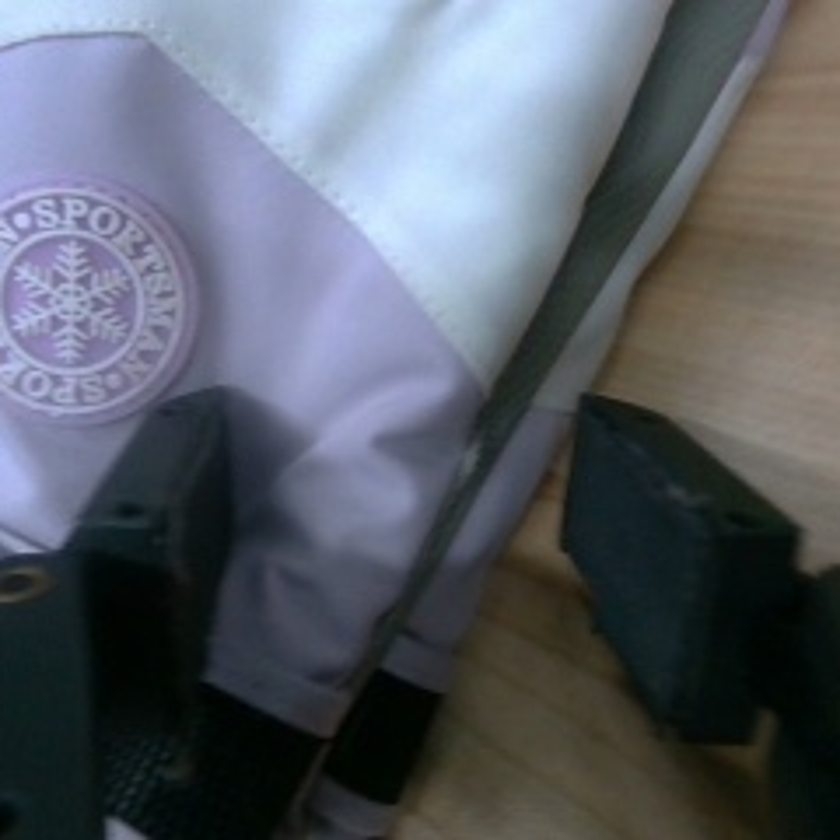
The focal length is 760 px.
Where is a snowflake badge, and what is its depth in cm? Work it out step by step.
Position in the image: (71, 302)
Endpoints: (75, 187), (75, 414)
Apparent span = 414 − 187 = 227 px
True span ≈ 3.0 cm
Distance = focal length × true span / apparent span = 760 × 3.0 / 227 = 10.0 cm
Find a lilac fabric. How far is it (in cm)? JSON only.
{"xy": [285, 211], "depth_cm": 9.9}
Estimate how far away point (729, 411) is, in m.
0.110
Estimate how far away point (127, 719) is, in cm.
7.8
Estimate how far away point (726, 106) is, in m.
0.112
